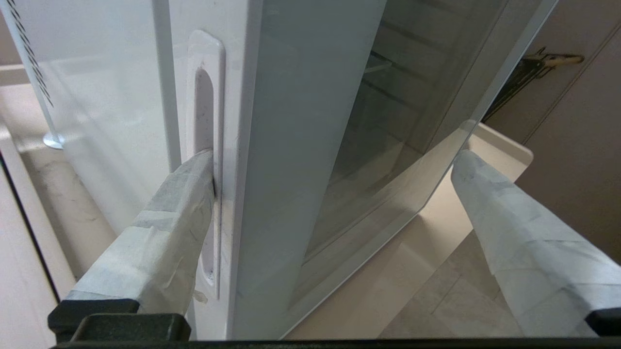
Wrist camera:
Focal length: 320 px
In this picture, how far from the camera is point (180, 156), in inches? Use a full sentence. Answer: Looking through the camera, point (180, 156) is about 6.3 in away.
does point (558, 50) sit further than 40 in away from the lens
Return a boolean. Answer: True
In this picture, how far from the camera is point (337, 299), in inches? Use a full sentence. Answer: Point (337, 299) is at a depth of 14.9 in.
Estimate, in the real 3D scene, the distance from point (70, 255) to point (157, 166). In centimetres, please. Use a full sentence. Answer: Measured in 3D, the distance from point (70, 255) to point (157, 166) is 27.2 cm.
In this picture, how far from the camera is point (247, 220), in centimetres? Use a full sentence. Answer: In this image, the depth of point (247, 220) is roughly 14.7 cm.
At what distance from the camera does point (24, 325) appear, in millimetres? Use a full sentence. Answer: The distance from the camera to point (24, 325) is 295 mm.
